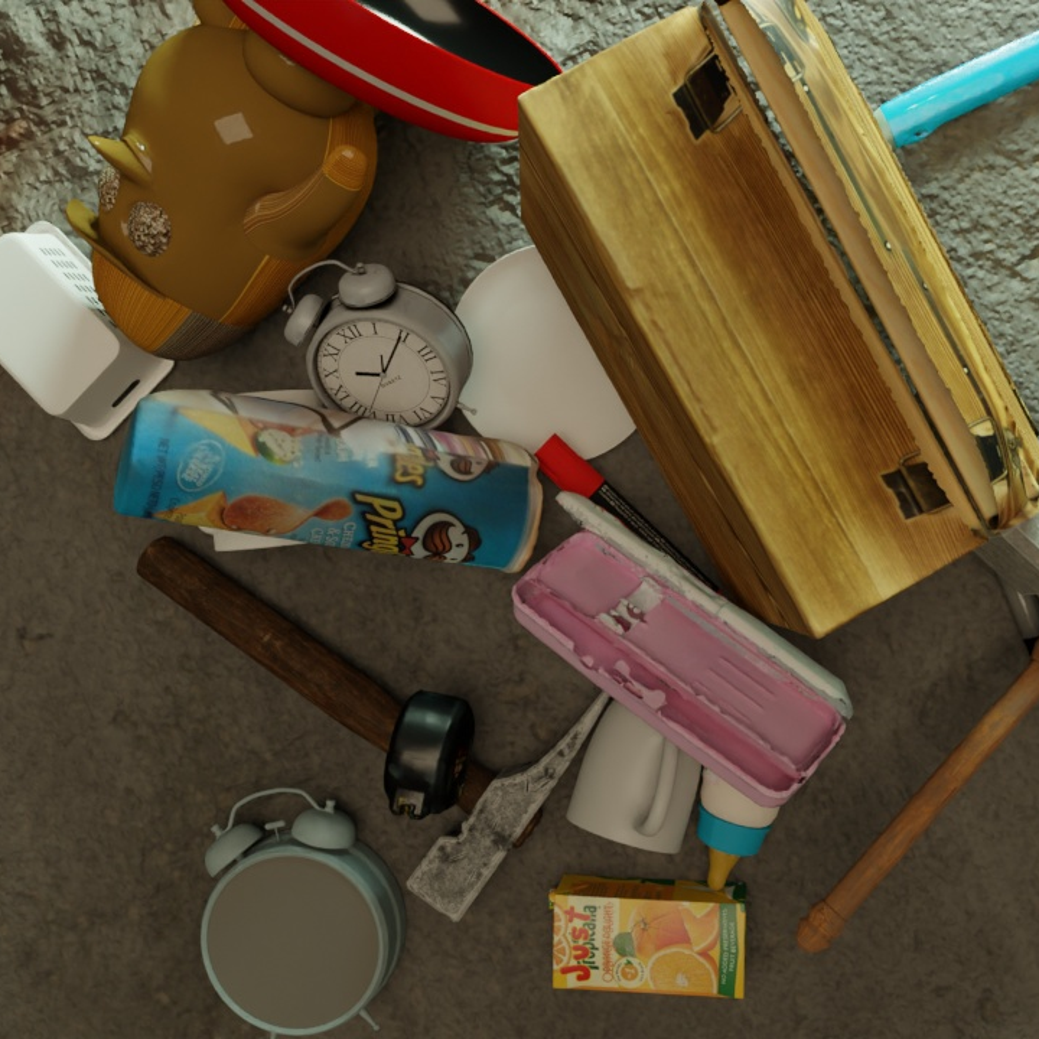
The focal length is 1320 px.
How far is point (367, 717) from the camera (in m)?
0.805
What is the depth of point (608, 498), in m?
0.795
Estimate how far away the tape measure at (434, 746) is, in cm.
76.9
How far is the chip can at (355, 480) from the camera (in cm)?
74.8
